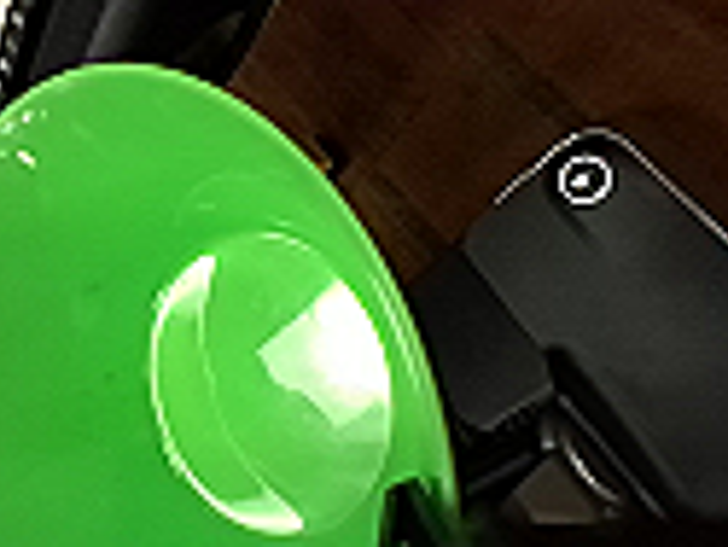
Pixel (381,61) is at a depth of 1035 mm.
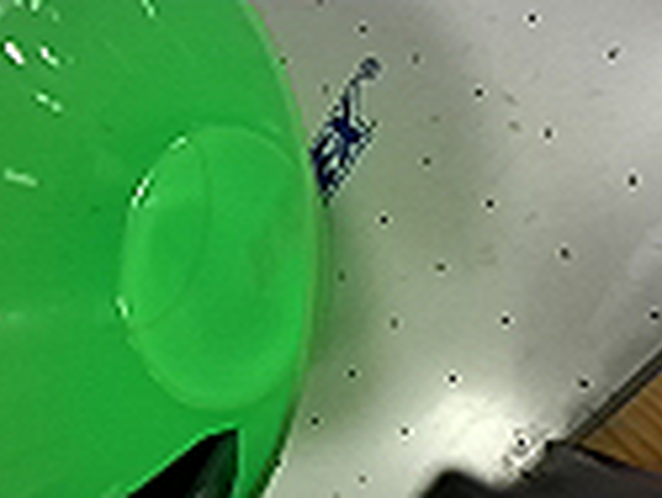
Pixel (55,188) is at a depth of 217 mm.
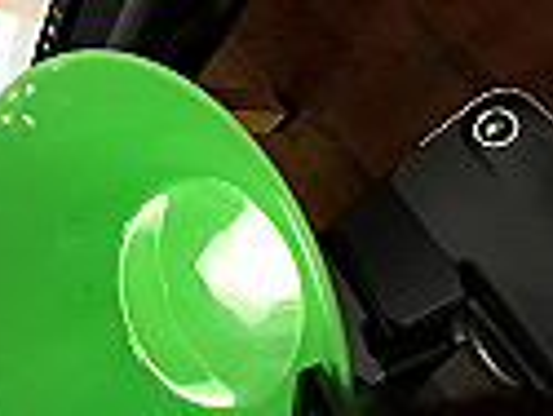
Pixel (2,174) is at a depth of 165 mm.
